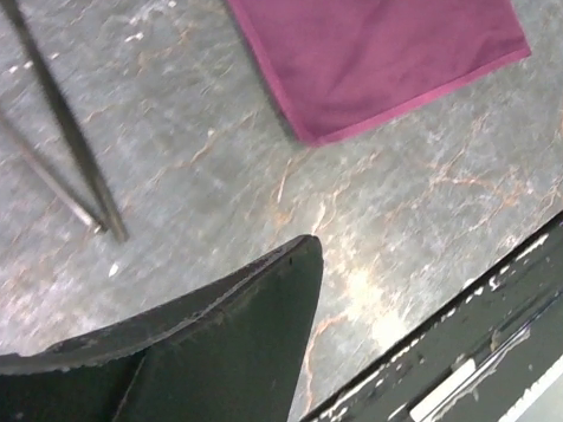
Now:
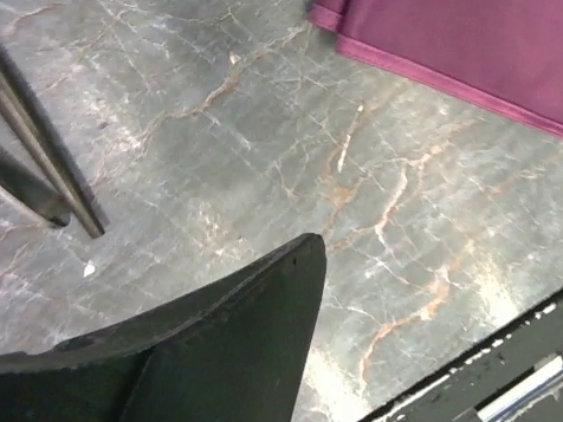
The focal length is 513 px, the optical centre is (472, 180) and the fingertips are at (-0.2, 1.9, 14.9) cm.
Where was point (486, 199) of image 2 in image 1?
[384, 222]
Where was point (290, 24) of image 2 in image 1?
[243, 112]
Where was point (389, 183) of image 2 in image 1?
[313, 210]
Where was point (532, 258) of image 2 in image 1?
[428, 269]
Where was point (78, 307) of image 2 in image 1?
[103, 299]
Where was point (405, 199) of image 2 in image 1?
[325, 221]
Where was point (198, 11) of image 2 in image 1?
[190, 106]
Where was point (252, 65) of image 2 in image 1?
[221, 136]
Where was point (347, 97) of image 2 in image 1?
[280, 154]
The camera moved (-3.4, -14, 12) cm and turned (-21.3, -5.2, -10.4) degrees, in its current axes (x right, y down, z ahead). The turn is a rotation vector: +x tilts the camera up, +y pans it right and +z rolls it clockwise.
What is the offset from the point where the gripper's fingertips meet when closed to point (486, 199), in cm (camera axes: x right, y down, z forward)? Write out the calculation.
Same point in image 1: (384, 222)
Lens distortion: small
With the camera's turn undone = (384, 222) rotated by (21.3, 5.2, 10.4) degrees = (440, 15)
Disparity in y = 15 − 199 = -184 px
Pixels from centre = 15 − 180 = -165 px
Depth = (focal length × move down − pixels from centre × move ahead) ÷ disparity = (513 × (-14) − (-165) × 12) ÷ (-184) = (-7182 − (-1980)) ÷ (-184) = -5202 ÷ (-184) = 28.3 cm
Right of the camera = (x − centre x) × depth ÷ focal length = (486 − 472) × 28.3 ÷ 513 = 0.8 cm
Down from the camera = (y − centre y) × depth ÷ focal length = (199 − 180) × 28.3 ÷ 513 = 1.0 cm
From the fingertips = (right, down, depth) − fingertips = (0.8, 1.0, 28.3) − (-0.2, 1.9, 14.9) = (1.0, -0.9, 13.4) cm
Is that point where the fingertips would close? no
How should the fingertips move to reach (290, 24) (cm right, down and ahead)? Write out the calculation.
Same point in image 1: (243, 112)
Lens distortion: small
With the camera's turn undone = (243, 112) rotated by (21.3, 5.2, 10.4) degrees = (305, -138)
Disparity in y = -138 − 24 = -162 px
Pixels from centre = -138 − 180 = -318 px
Depth = (focal length × move down − pixels from centre × move ahead) ÷ disparity = (513 × (-14) − (-318) × 12) ÷ (-162) = (-7182 − (-3816)) ÷ (-162) = -3366 ÷ (-162) = 20.8 cm
Right of the camera = (x − centre x) × depth ÷ focal length = (290 − 472) × 20.8 ÷ 513 = -7.4 cm
Down from the camera = (y − centre y) × depth ÷ focal length = (24 − 180) × 20.8 ÷ 513 = -6.3 cm
From the fingertips = (right, down, depth) − fingertips = (-7.4, -6.3, 20.8) − (-0.2, 1.9, 14.9) = (-7.2, -8.2, 5.9) cm
Is that point where the fingertips would close? no
